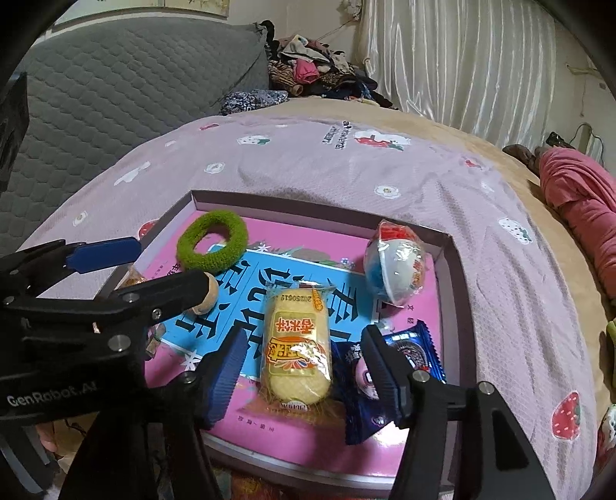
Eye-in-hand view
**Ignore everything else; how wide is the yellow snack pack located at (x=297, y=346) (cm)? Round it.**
4 cm

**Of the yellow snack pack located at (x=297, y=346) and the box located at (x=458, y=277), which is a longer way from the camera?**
The box

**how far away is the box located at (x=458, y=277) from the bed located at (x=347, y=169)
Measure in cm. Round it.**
24 cm

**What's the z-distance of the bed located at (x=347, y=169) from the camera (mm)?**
339 mm

